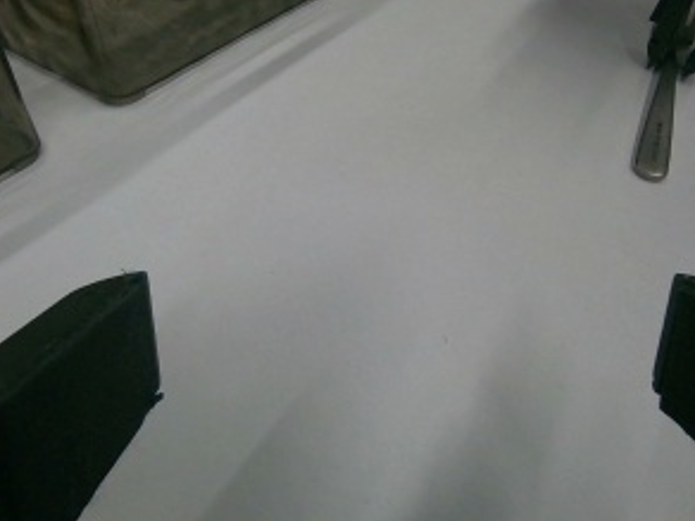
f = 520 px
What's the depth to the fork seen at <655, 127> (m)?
0.226 m.
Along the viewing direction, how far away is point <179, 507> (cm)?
11.7 cm.
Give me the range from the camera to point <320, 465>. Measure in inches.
4.9 in.
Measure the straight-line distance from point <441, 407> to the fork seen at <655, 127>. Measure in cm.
17.4 cm.
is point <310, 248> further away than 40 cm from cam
No.
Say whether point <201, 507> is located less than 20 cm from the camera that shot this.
Yes.
